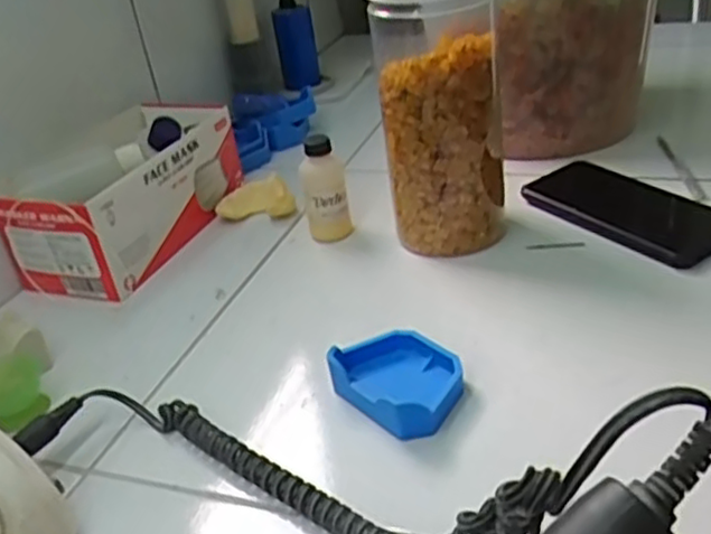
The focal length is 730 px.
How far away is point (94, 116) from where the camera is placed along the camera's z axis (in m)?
0.76

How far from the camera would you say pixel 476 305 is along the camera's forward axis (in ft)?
1.64

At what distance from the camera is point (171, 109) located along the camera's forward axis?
0.71 metres

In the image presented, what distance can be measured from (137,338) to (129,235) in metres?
0.08

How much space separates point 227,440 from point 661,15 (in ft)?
3.06

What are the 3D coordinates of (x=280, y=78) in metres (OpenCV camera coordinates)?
(-0.098, -0.245, 0.950)

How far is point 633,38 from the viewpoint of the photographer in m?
0.66

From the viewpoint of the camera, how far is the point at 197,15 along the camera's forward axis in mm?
834

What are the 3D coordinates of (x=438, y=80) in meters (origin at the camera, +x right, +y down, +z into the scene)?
(0.056, -0.126, 0.488)

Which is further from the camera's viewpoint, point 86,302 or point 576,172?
point 576,172

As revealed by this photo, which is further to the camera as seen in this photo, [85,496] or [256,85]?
[256,85]

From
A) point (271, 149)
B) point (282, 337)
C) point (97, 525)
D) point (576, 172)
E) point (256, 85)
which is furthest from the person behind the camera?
point (256, 85)

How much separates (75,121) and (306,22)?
321 millimetres

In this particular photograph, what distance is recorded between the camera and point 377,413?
413mm

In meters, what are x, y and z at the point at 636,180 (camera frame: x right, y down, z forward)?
(0.237, -0.073, 0.612)

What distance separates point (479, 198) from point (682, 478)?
373mm

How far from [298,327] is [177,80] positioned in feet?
1.33

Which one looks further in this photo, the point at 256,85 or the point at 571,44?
the point at 256,85

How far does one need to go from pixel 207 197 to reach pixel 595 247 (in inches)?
13.34

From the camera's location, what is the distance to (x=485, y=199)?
0.55 meters

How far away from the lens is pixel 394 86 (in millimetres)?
506

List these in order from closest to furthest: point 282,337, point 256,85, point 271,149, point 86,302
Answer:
point 282,337
point 86,302
point 271,149
point 256,85

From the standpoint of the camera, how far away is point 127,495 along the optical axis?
408mm
